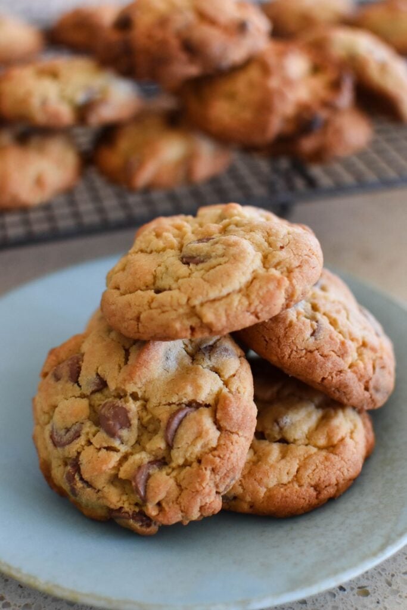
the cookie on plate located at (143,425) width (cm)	7.1
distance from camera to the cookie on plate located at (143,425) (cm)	31.7
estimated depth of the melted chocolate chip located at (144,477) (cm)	30.8
